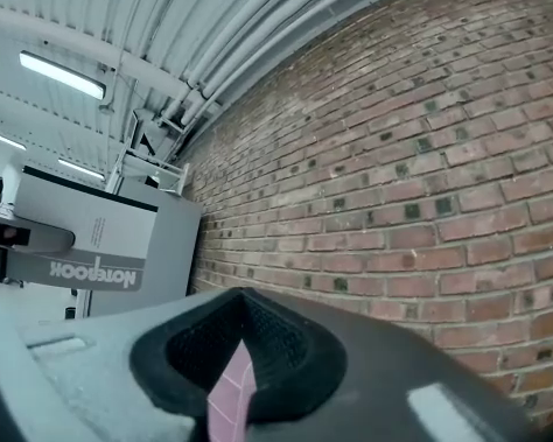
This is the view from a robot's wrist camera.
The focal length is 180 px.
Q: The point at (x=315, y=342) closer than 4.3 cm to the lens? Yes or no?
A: No.
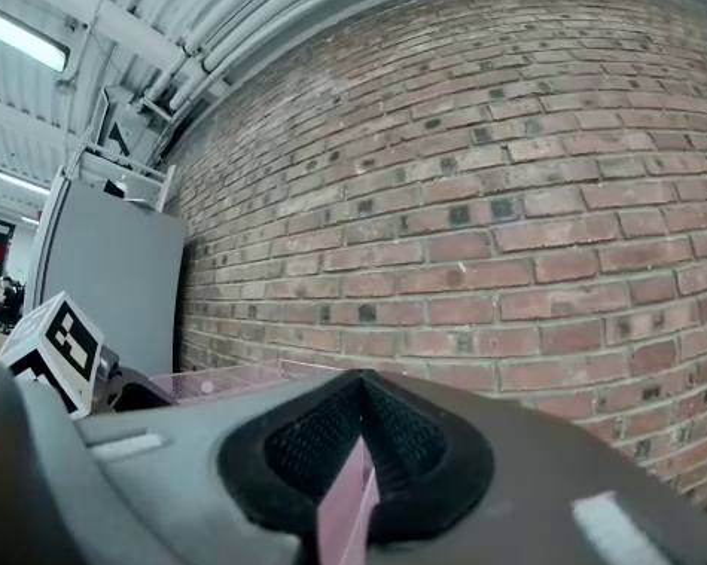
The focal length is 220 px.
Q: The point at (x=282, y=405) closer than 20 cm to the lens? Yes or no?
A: Yes.
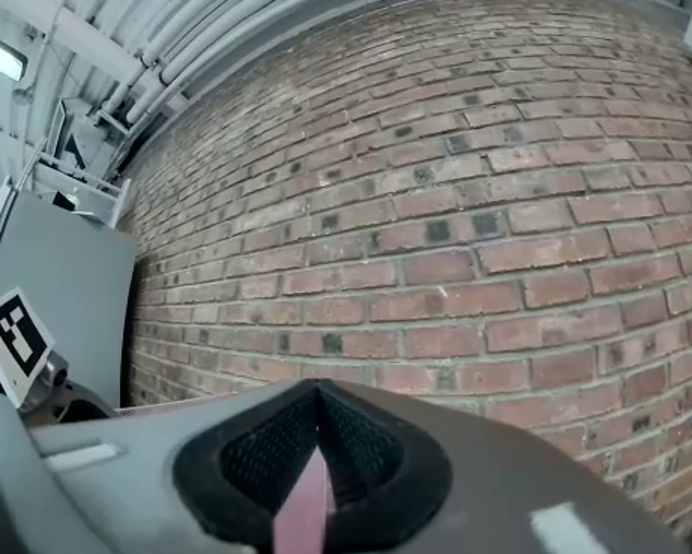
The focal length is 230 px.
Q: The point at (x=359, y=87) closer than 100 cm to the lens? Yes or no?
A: Yes.
